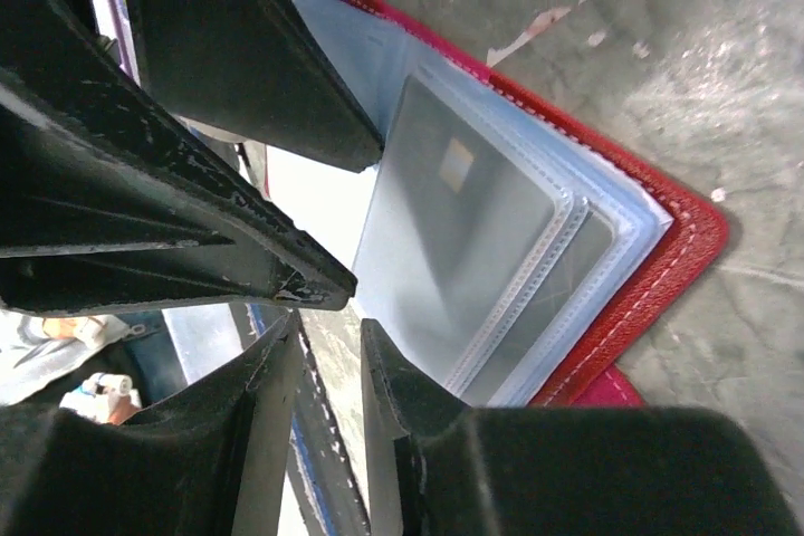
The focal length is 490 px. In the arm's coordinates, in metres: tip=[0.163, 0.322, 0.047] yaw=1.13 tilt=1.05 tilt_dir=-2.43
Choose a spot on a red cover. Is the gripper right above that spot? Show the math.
Red cover: at (690, 246)
Where the gripper would land: (390, 303)
Gap right in the image ≈ 0.073 m
Gap up in the image ≈ 0.050 m
Image right, in the arm's axes = (cos(yaw), sin(yaw)) = (cos(1.13), sin(1.13)) = (0.427, 0.904)
Image up, in the arm's axes = (-sin(yaw), cos(yaw)) = (-0.904, 0.427)
Move = gap right · image right + gap up · image up = 0.073 · (0.427, 0.904) + 0.050 · (-0.904, 0.427) = (-0.014, 0.087) m
Goal = tip + move = (0.163, 0.322) + (-0.014, 0.087) = (0.149, 0.409) m
Length of the move = √((-0.014)² + 0.087²) = 0.088 m
Lined up (within 0.02 m)? 0.088 ≥ 0.02, so no
